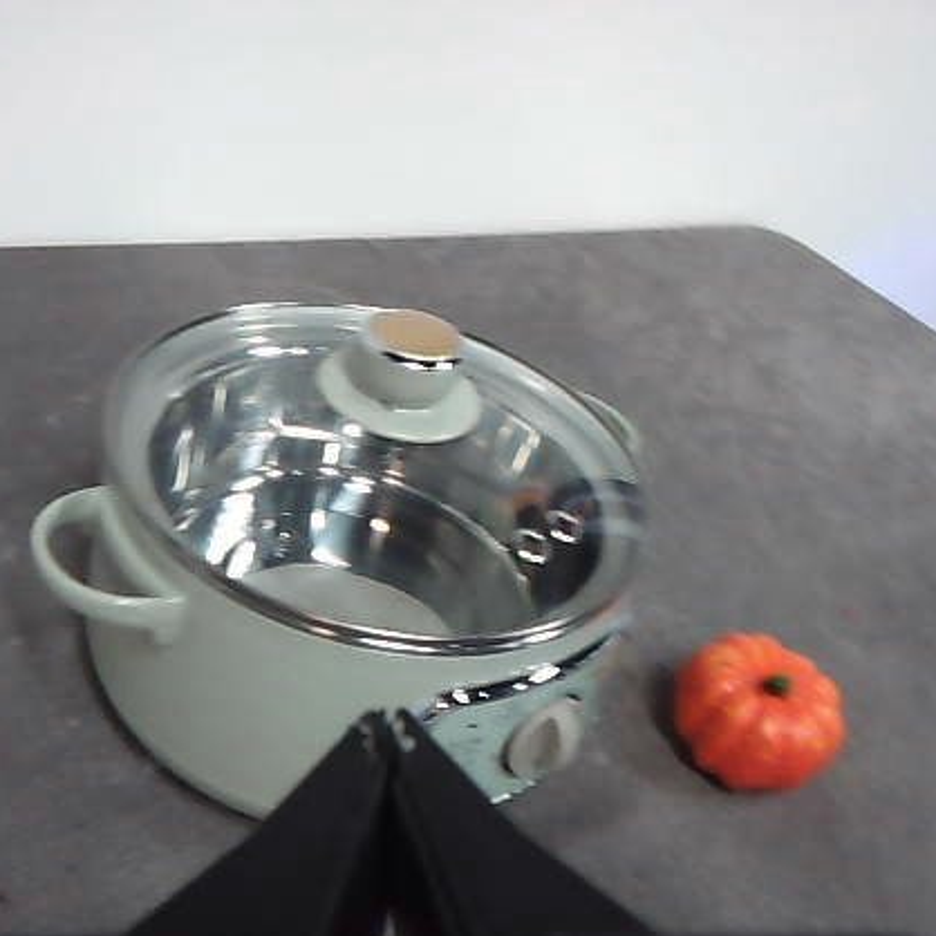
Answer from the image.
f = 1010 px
A curtain drawn across the picture starting from the right side would cover which first, the orange pumpkin or the pot handle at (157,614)?
Answer: The orange pumpkin
Which has fewer pixel columns between it and the image's left edge: the pot handle or the orange pumpkin?
Answer: The pot handle
